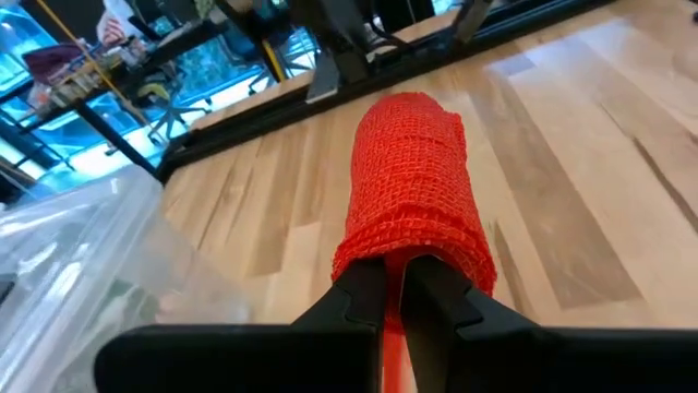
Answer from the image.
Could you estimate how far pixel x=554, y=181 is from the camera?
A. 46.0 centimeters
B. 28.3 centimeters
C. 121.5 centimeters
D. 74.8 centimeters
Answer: B. 28.3 centimeters
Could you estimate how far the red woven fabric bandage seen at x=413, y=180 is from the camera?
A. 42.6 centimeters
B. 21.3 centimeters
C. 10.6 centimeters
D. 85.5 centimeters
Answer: C. 10.6 centimeters
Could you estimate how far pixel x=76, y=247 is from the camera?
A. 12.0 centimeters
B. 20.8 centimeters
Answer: B. 20.8 centimeters
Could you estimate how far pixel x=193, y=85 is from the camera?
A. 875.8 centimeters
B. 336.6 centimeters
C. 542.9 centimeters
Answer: B. 336.6 centimeters
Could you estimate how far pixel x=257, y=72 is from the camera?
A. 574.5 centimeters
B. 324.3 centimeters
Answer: B. 324.3 centimeters
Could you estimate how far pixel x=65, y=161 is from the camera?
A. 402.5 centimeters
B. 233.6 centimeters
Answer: A. 402.5 centimeters
